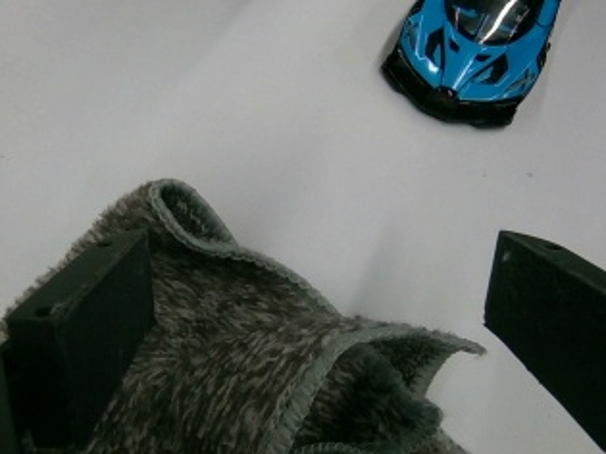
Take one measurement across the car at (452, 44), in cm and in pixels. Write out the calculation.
Real size ≈ 6.8 cm
Edge pixels: (400, 31), (544, 67)
Size in pixels = sqrt((544 - 400)^2 + (67 - 31)^2) = 148 px
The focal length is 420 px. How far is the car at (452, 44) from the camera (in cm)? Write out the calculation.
Distance from the camera = focal length * real size / size in pixels = 420 * 6.8 / 148 = 19.3 cm
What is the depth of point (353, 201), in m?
0.175
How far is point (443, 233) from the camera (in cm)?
17.2
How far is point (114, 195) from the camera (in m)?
0.168
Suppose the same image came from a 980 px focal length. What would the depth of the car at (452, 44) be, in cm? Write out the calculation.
Distance from the camera = focal length * real size / size in pixels = 980 * 6.8 / 148 = 45.0 cm
